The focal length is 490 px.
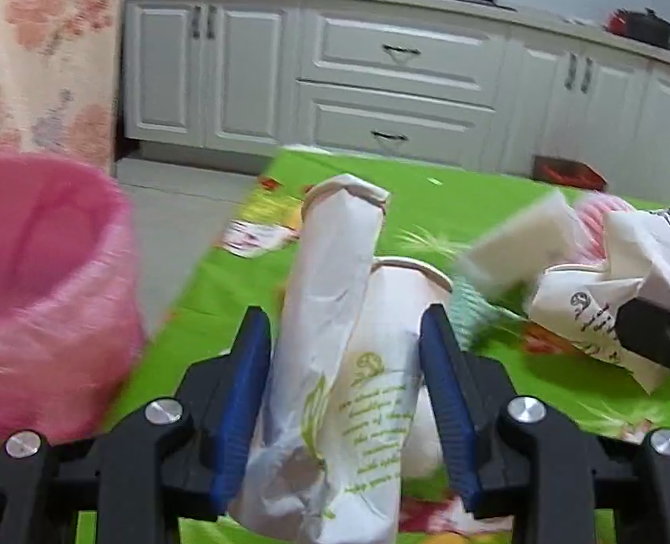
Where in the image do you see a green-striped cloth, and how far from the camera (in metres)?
(475, 314), 0.277 metres

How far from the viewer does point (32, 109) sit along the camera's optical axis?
472 mm

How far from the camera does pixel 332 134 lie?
1795 mm

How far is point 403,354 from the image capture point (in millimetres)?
125

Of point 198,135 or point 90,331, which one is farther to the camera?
point 198,135

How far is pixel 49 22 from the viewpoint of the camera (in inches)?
17.69

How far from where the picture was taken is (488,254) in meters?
0.32

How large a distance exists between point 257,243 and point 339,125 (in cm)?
148.7

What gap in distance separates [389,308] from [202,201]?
173.6cm

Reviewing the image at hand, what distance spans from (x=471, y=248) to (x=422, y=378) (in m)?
0.22

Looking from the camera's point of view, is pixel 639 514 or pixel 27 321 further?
pixel 27 321

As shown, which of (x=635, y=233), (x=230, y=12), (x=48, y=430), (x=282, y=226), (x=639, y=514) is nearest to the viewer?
(x=639, y=514)

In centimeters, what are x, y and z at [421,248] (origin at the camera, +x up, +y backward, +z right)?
(1.8, -39.5, 7.1)

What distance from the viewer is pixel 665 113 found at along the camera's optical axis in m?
1.33

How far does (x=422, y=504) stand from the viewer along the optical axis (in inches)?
8.21

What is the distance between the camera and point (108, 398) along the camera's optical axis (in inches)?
9.42

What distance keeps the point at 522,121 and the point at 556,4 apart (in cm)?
75.7

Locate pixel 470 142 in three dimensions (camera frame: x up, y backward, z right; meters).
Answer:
(0.475, -1.720, 0.509)
